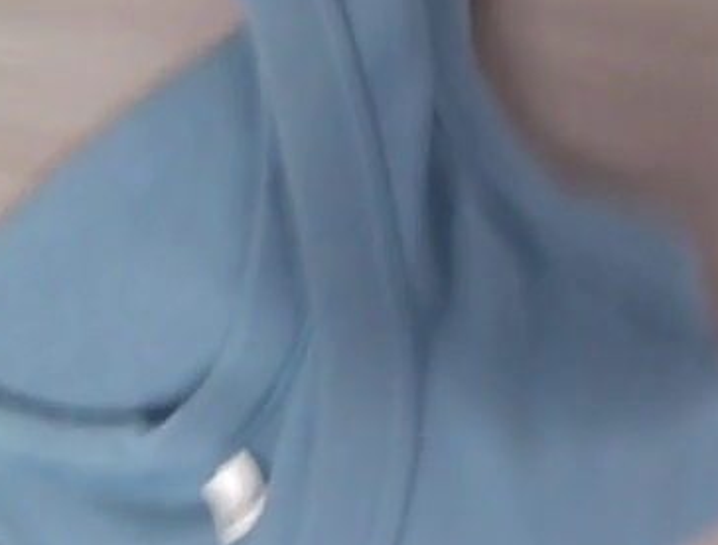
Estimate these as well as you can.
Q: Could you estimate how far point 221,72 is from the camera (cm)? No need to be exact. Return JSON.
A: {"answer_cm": 20}
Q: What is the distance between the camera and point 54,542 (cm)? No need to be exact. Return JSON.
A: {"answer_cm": 21}
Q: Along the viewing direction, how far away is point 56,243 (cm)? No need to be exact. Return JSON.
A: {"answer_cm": 21}
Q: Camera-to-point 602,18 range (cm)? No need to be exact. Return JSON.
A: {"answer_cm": 18}
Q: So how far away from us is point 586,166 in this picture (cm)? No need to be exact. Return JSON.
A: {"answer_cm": 18}
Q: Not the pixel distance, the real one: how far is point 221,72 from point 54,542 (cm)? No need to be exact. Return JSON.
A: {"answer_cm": 13}
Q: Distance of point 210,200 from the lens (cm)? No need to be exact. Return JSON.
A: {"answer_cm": 21}
